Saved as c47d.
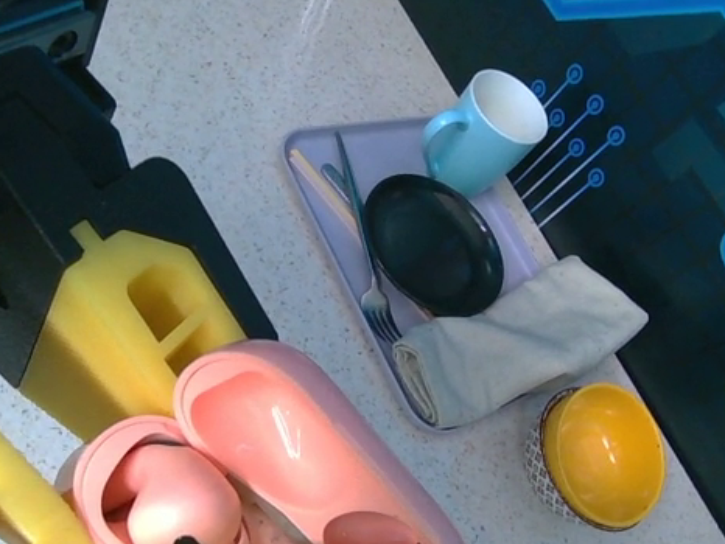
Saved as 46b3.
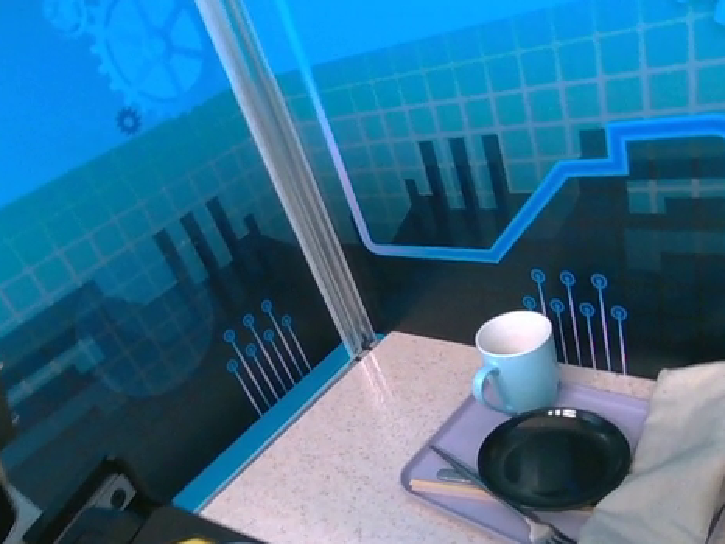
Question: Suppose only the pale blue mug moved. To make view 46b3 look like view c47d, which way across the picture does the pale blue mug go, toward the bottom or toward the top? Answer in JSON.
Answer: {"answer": "toward the top"}

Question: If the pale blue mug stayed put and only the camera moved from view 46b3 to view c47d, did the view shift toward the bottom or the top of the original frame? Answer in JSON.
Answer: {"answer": "the bottom"}

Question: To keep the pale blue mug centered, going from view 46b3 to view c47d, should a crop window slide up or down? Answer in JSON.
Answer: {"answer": "up"}

